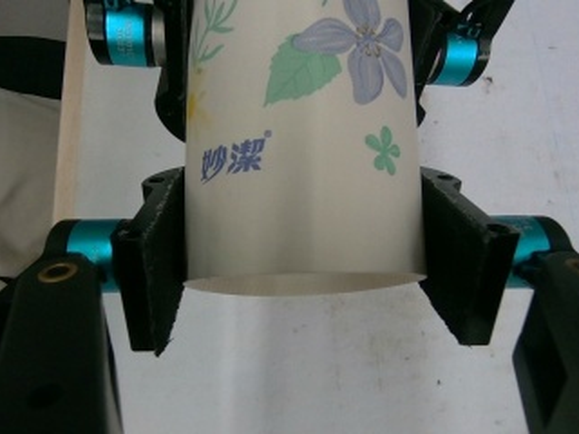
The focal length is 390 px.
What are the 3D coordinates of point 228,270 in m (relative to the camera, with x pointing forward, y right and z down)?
(0.065, -0.010, 0.009)

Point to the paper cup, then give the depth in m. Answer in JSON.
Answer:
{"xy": [303, 181], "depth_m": 0.063}

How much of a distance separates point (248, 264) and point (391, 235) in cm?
2.5

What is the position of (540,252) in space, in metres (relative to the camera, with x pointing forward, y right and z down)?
(0.076, 0.047, 0.007)

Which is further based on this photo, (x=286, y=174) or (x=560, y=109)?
(x=560, y=109)

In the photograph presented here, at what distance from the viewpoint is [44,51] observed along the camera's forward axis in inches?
16.27

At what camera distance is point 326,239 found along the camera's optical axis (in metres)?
0.06

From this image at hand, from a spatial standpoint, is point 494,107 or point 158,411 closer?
point 158,411

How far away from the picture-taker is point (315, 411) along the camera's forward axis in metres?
0.21

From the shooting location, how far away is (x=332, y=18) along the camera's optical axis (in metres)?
0.07

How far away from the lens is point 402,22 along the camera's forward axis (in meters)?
0.08

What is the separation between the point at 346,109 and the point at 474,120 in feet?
0.75

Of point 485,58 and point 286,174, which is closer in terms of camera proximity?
point 286,174

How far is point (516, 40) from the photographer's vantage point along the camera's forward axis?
28.0 cm

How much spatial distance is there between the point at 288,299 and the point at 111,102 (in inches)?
6.12

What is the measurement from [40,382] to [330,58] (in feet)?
0.20

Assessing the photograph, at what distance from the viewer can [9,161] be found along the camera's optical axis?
325mm

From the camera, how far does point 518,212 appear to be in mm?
250
